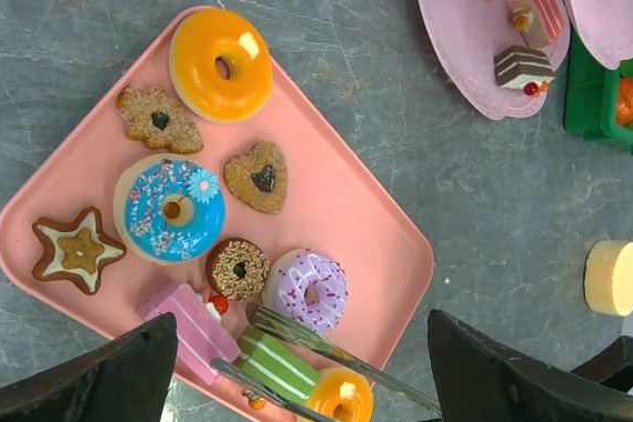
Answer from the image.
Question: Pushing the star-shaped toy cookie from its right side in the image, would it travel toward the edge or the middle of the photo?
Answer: The edge.

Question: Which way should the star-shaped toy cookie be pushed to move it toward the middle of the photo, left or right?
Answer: Right.

